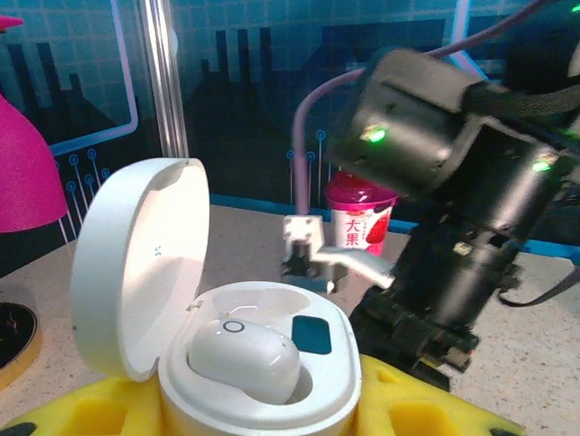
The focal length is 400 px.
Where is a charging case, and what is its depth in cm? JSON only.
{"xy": [137, 313], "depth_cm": 8.0}
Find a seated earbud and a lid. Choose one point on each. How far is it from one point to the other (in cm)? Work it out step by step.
Seated earbud: pixel (244, 356), depth ≈ 6.6 cm
Lid: pixel (145, 233), depth ≈ 8.4 cm
Difference across the image ≈ 3.0 cm
Depth difference = 8.4 - 6.6 = 1.8 cm
Distance = √(difference across the image² + depth difference²) = √(3.0² + 1.8²) = 3.5 cm
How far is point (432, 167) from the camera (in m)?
0.200
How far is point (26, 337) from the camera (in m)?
0.407
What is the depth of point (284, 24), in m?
0.630
